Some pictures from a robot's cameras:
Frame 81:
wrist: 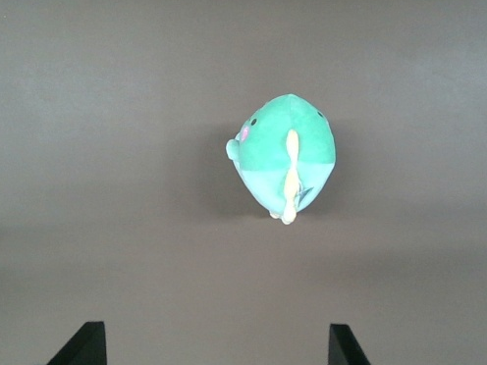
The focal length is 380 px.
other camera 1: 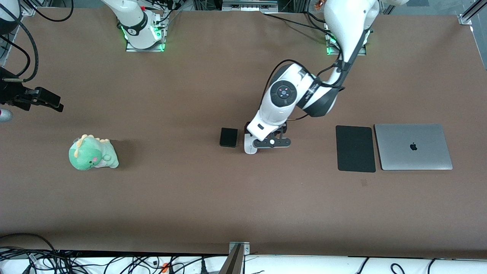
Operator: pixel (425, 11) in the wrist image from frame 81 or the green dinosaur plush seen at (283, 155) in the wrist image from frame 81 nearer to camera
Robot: green dinosaur plush seen at (283, 155) in the wrist image from frame 81
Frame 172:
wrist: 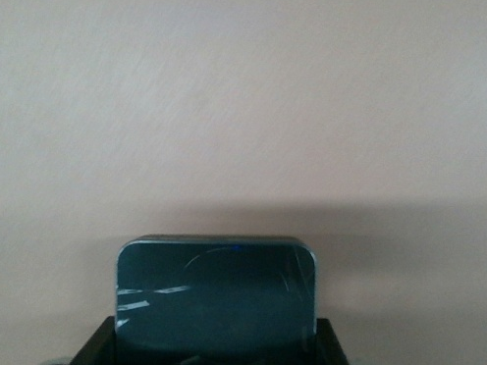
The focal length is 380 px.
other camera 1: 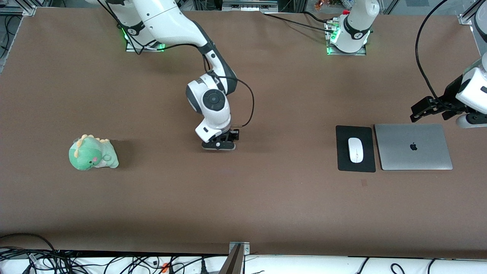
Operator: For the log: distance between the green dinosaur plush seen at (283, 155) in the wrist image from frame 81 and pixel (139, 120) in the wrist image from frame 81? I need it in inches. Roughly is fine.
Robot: 10
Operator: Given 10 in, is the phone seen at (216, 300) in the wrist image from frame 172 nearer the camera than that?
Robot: Yes
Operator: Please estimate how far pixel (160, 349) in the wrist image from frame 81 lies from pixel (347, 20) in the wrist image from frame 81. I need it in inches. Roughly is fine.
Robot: 22
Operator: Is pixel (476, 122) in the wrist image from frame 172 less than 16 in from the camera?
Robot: Yes
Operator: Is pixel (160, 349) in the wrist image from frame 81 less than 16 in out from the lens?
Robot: No
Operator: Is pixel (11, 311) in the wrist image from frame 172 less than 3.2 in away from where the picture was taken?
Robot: No
